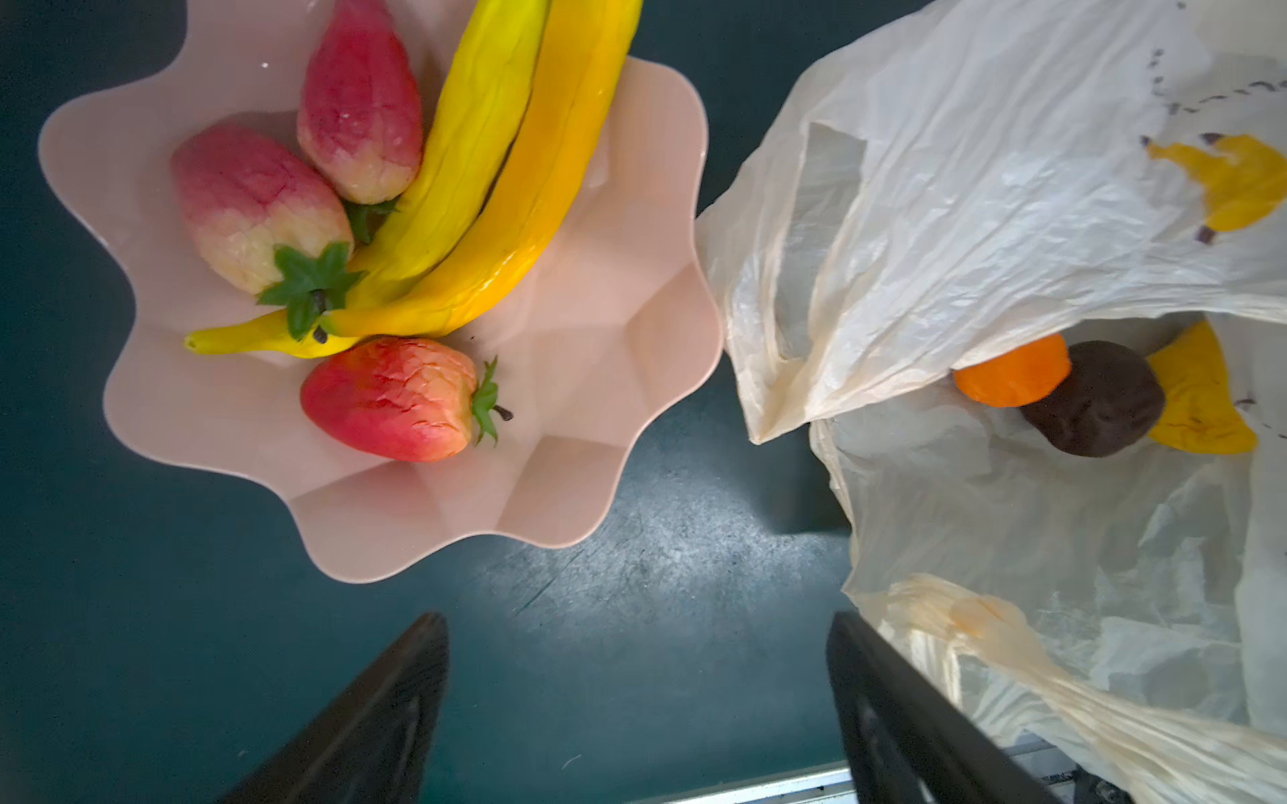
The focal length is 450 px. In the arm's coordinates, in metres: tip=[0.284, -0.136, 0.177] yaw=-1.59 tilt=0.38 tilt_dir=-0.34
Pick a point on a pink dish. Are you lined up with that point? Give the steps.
Pink dish: at (613, 335)
Spot straight below the gripper: (602, 485)
Error right in the image ≈ 0.008 m
Error up in the image ≈ 0.064 m
Image right, in the arm's axes = (cos(yaw), sin(yaw)) = (cos(-1.59), sin(-1.59)) = (-0.019, -1.000)
Image up, in the arm's axes = (-sin(yaw), cos(yaw)) = (1.000, -0.019)
Move = error right × image right + error up × image up = 0.008 × (-0.019, -1.000) + 0.064 × (1.000, -0.019) = (0.064, -0.009) m
Target = tip + move = (0.284, -0.136) + (0.064, -0.009) = (0.348, -0.145) m
Length of the move = √(0.064² + (-0.009)²) = 0.065 m
Lined up (within 0.02 m)? 0.065 ≥ 0.02, so no
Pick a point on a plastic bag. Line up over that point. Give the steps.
Plastic bag: at (974, 173)
Spot straight below the gripper: (602, 485)
Error right in the image ≈ 0.125 m
Error up in the image ≈ 0.114 m
Image right, in the arm's axes = (cos(yaw), sin(yaw)) = (cos(-1.59), sin(-1.59)) = (-0.019, -1.000)
Image up, in the arm's axes = (-sin(yaw), cos(yaw)) = (1.000, -0.019)
Move = error right × image right + error up × image up = 0.125 × (-0.019, -1.000) + 0.114 × (1.000, -0.019) = (0.112, -0.127) m
Target = tip + move = (0.284, -0.136) + (0.112, -0.127) = (0.396, -0.263) m
Length of the move = √(0.112² + (-0.127)²) = 0.169 m
Already lined up (within 0.02 m)? 0.169 ≥ 0.02, so no
